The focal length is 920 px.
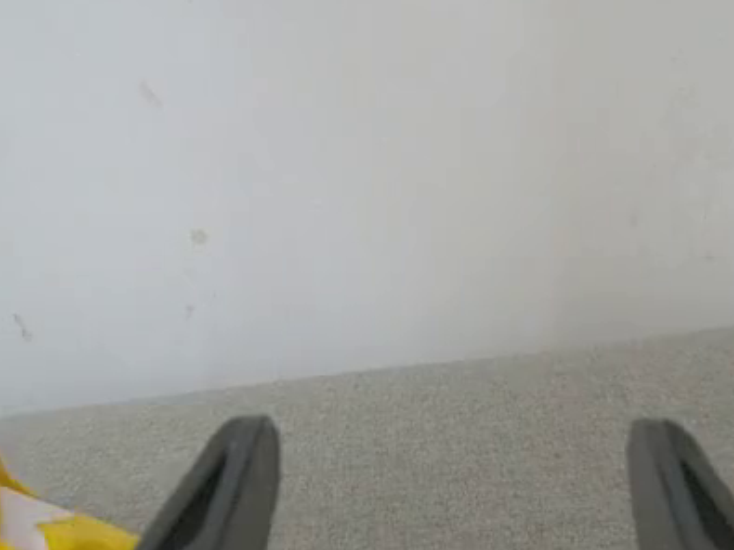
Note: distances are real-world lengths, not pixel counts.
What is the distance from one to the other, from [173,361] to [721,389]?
35.0 centimetres

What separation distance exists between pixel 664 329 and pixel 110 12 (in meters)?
0.379

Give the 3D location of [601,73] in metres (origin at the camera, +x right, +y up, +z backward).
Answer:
(0.131, 0.113, -0.513)

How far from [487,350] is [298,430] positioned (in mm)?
208

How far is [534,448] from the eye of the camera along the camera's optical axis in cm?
37.3

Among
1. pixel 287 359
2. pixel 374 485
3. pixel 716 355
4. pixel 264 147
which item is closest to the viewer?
pixel 374 485

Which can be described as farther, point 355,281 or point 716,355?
point 355,281

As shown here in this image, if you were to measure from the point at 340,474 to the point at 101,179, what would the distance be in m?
0.267

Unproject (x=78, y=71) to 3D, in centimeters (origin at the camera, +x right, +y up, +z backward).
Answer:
(-15.7, 11.1, -52.5)

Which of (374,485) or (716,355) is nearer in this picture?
(374,485)

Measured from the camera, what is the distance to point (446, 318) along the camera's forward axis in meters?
0.585

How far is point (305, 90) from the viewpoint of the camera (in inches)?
20.64

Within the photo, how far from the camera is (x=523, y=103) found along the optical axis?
0.523 m

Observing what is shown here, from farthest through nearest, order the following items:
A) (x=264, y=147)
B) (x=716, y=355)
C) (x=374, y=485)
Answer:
(x=264, y=147) > (x=716, y=355) > (x=374, y=485)

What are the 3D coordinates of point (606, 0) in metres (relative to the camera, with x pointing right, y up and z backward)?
(0.130, 0.148, -0.496)

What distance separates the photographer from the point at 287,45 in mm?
515

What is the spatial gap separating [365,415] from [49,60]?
26.8 centimetres

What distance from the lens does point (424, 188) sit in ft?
1.797

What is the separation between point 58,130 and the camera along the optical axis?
21.32 inches

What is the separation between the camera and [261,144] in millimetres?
539

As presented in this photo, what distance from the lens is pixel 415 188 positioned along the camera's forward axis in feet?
1.798

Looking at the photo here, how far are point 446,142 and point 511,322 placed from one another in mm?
127
